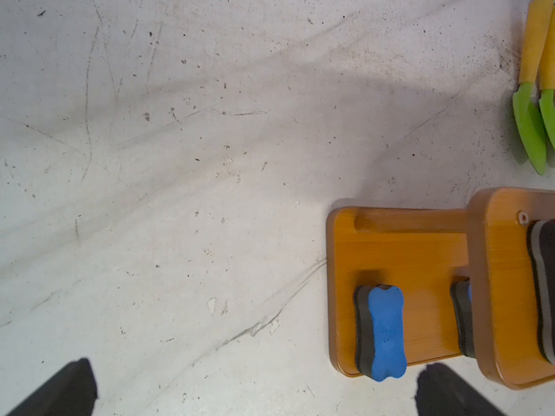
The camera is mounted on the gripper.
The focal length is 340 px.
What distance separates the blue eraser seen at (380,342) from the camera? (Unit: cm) Around 27.6 centimetres.
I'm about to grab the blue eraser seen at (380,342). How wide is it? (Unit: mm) It's about 39 millimetres across.
